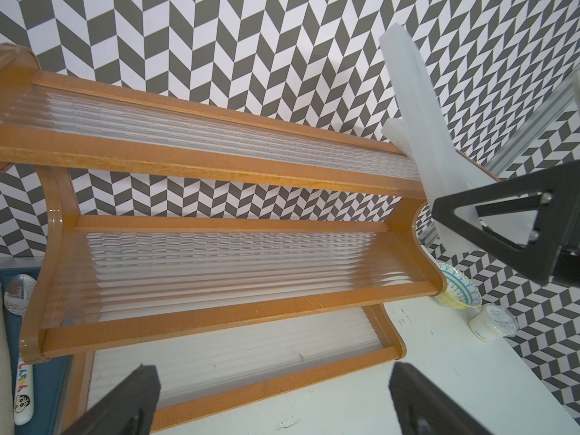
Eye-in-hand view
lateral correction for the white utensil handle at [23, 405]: left by 10.2 inches
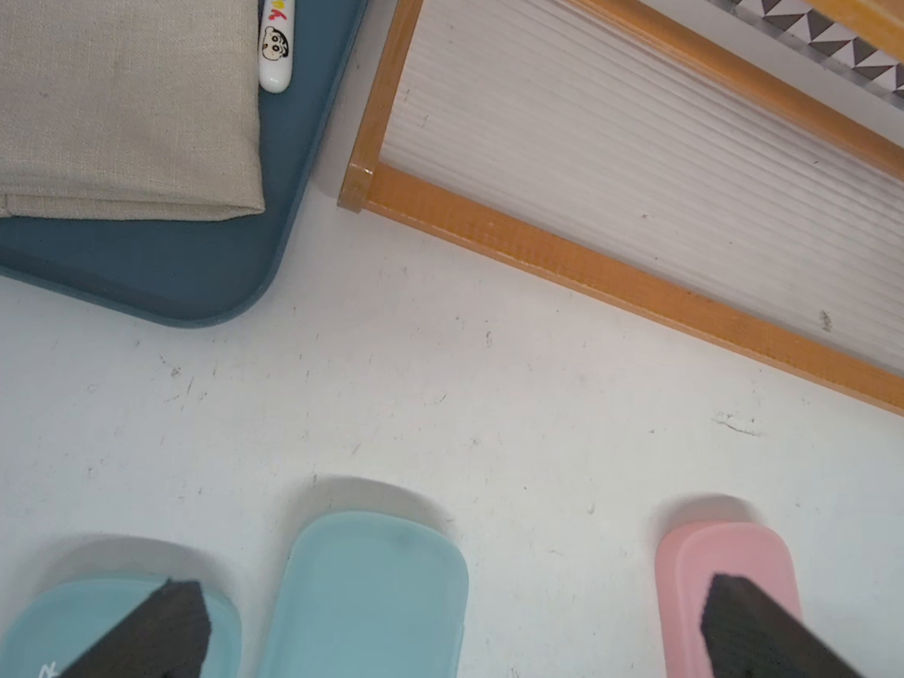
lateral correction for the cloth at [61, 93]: left by 6.1 inches
